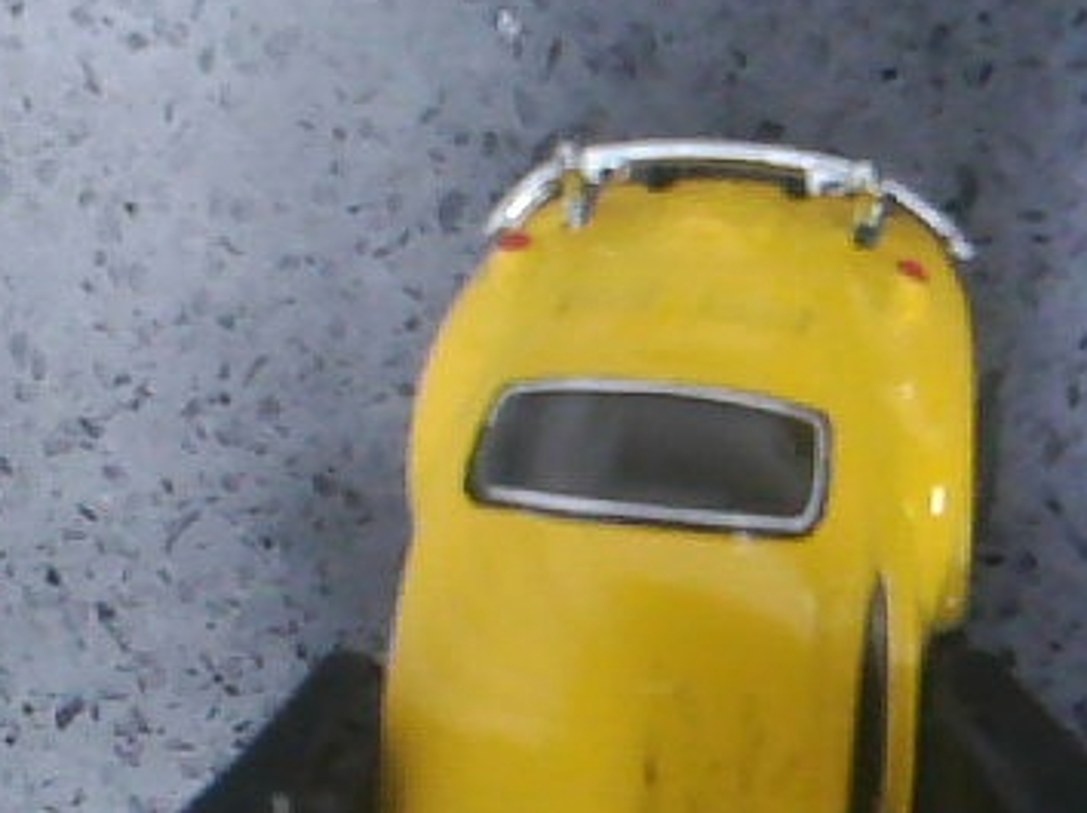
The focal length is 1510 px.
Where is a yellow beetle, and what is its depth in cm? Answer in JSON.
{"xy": [692, 443], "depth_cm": 10.6}
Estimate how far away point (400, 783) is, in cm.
10.3
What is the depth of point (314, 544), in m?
0.15
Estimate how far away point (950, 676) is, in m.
0.11
